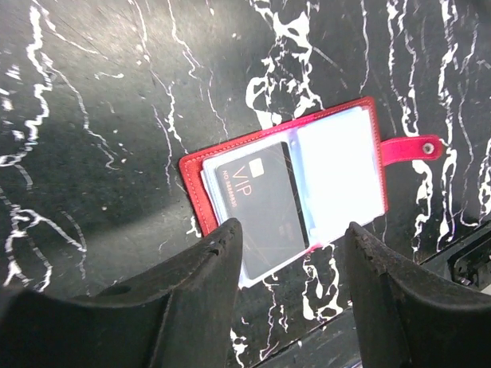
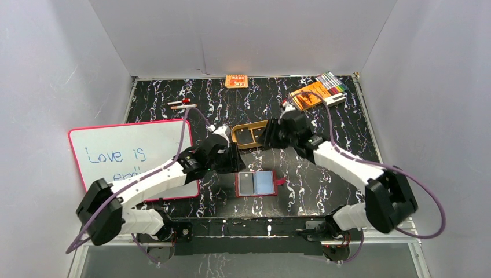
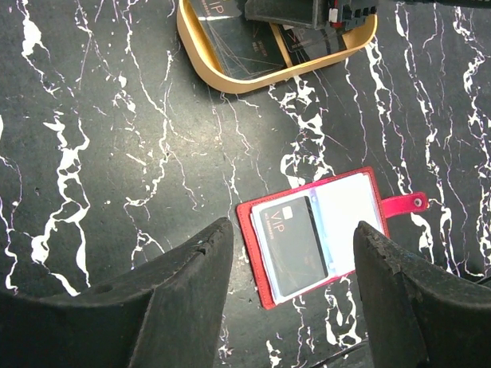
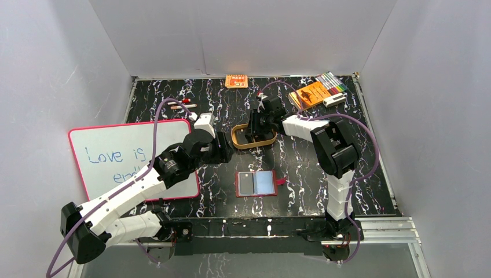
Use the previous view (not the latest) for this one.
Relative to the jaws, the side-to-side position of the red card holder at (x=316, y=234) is 2.1 cm to the right.
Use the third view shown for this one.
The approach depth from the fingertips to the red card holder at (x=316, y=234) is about 10.1 cm.
